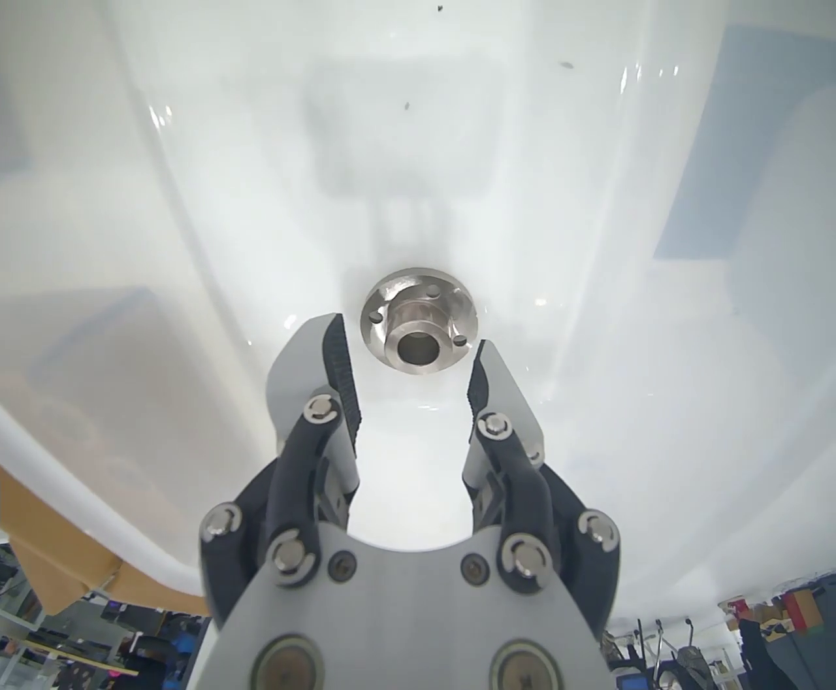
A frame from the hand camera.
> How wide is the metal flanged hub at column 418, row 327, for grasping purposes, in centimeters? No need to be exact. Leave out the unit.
5
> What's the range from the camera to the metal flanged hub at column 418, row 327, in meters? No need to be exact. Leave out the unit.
0.13
